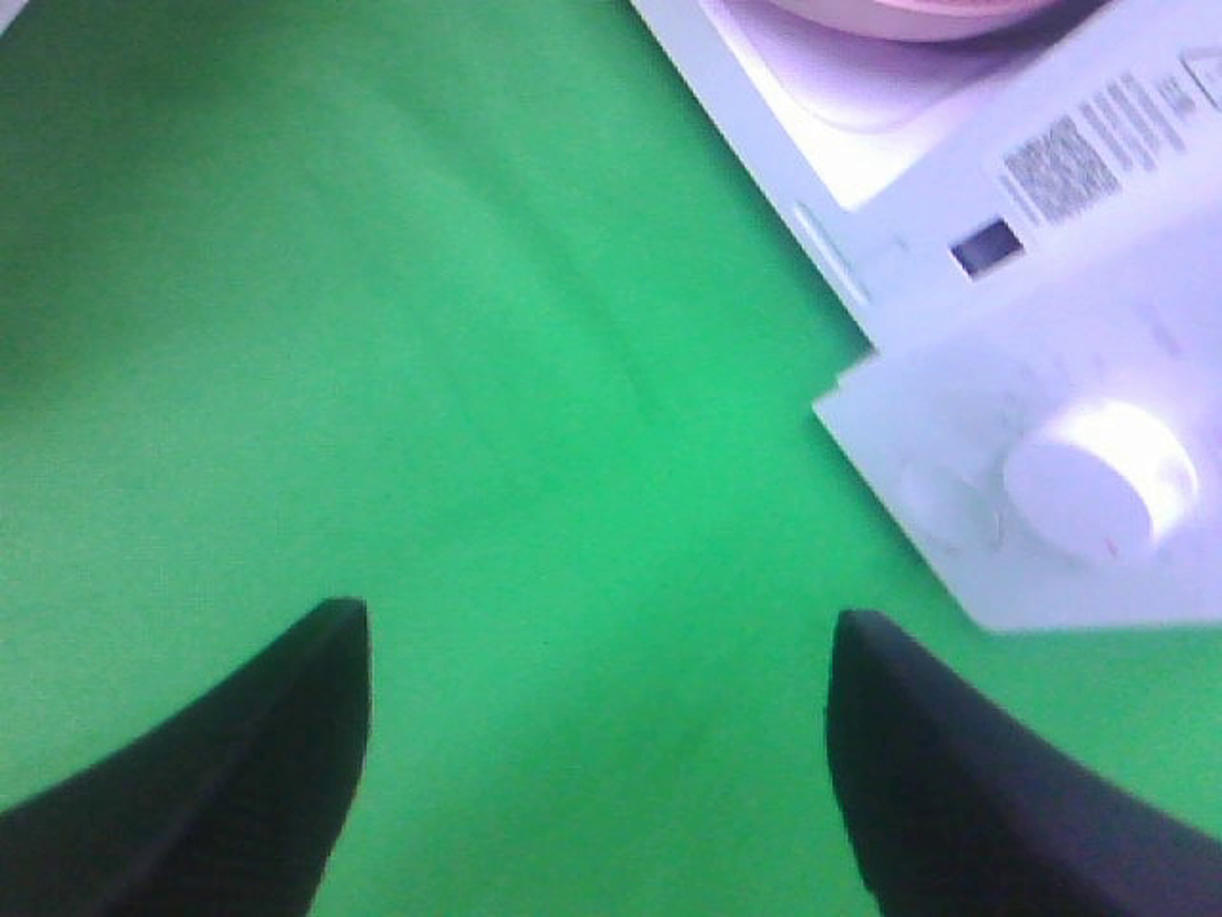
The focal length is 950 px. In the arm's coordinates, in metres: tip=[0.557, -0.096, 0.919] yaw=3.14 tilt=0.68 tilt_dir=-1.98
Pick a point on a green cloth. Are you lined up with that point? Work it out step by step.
Green cloth: pixel (405, 304)
Spot straight below the gripper: (426, 670)
Error right in the picture ≈ -0.011 m
Error up in the picture ≈ 0.105 m
Picture right, in the arm's axes = (cos(yaw), sin(yaw)) = (cos(3.14), sin(3.14)) = (-1.000, 0.002)
Picture up, in the arm's axes = (-sin(yaw), cos(yaw)) = (-0.002, -1.000)
Move = error right × picture right + error up × picture up = -0.011 × (-1.000, 0.002) + 0.105 × (-0.002, -1.000) = (0.011, -0.105) m
New position = tip + move = (0.557, -0.096) + (0.011, -0.105) = (0.568, -0.201) m
Distance to move = √(0.011² + (-0.105)²) = 0.106 m
Lined up (within 0.02 m)? 0.106 ≥ 0.02, so no
